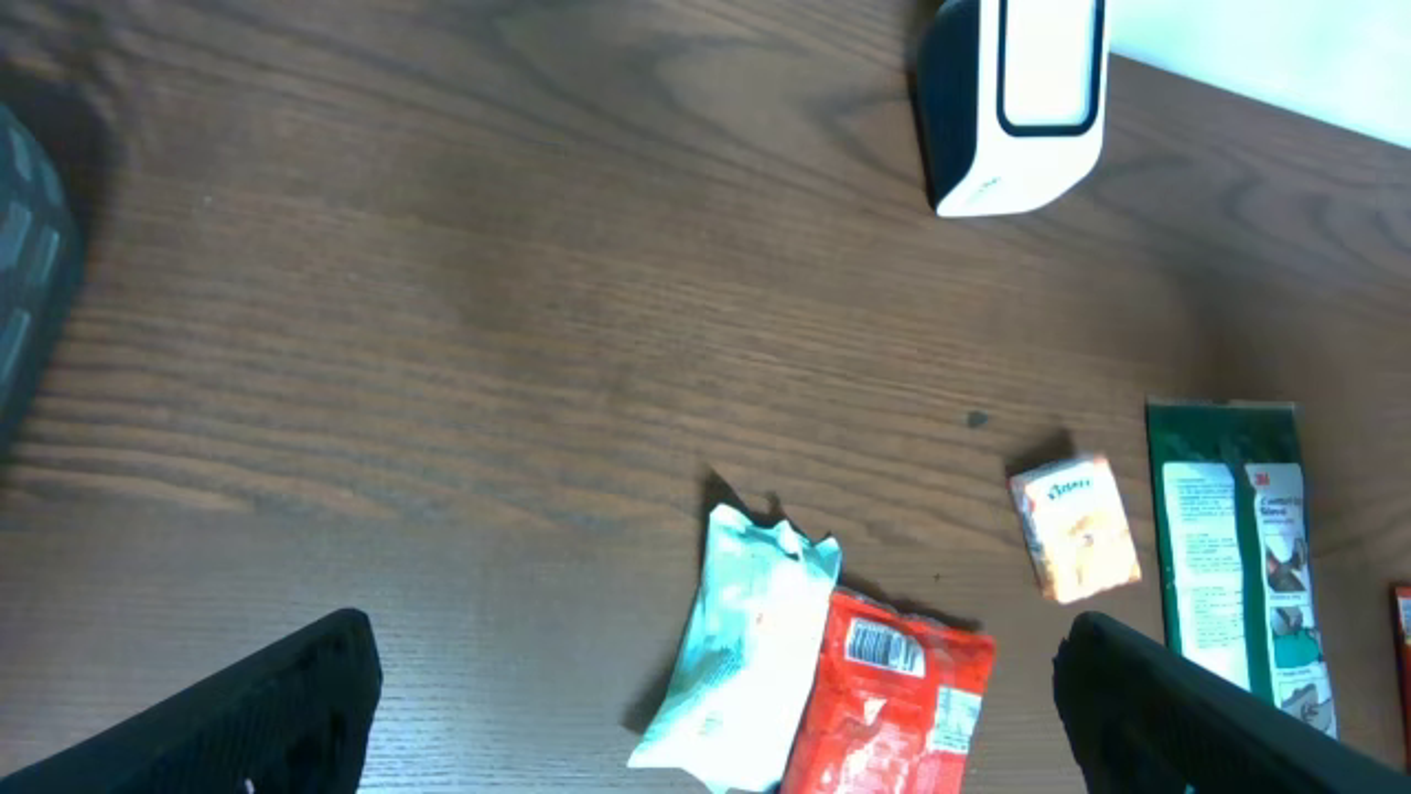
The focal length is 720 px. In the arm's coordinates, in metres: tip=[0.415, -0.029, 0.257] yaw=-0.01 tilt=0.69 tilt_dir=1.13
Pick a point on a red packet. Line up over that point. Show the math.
Red packet: at (905, 664)
Where the gripper would land: (525, 549)
Error right in the image ≈ 0.189 m
Error up in the image ≈ -0.058 m
Image right, in the arm's axes = (cos(yaw), sin(yaw)) = (cos(-0.01), sin(-0.01)) = (1.000, -0.010)
Image up, in the arm's axes = (-sin(yaw), cos(yaw)) = (0.010, 1.000)
Move = error right × image right + error up × image up = 0.189 × (1.000, -0.010) + (-0.058) × (0.010, 1.000) = (0.188, -0.060) m
Goal = tip + move = (0.415, -0.029) + (0.188, -0.060) = (0.603, -0.089) m
Distance to move = √(0.188² + (-0.060)²) = 0.197 m
Lined up to begin with (within 0.02 m)? 0.197 ≥ 0.02, so no
